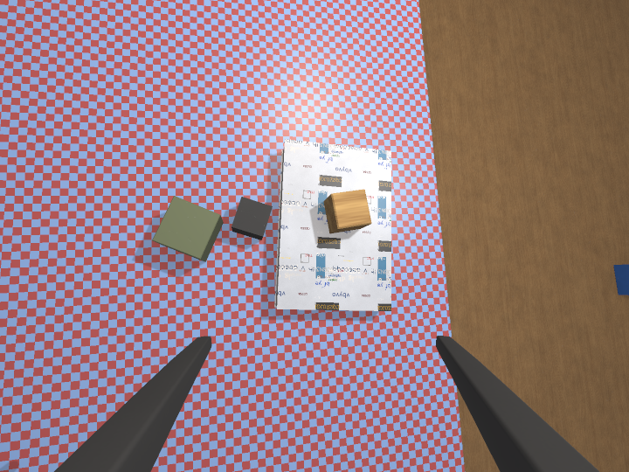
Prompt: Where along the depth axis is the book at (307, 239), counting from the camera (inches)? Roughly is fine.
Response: 16 in

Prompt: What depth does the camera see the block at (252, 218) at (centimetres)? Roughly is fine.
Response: 39 cm

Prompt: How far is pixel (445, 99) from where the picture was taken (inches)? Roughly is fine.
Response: 58 in

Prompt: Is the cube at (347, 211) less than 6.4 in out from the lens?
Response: no

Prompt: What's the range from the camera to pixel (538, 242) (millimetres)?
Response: 1481 mm

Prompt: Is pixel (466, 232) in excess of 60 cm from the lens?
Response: yes

